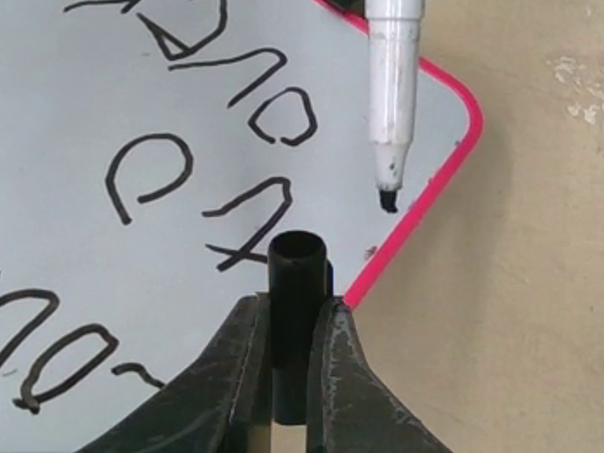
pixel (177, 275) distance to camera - 26.0 centimeters
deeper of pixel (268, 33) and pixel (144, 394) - Pixel (268, 33)
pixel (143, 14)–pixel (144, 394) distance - 16.7 centimeters
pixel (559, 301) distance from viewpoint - 34.5 centimeters
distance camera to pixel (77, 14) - 31.3 centimeters
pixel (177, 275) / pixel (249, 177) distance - 4.9 centimeters
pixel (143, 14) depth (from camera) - 32.0 centimeters
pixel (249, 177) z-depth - 28.7 centimeters
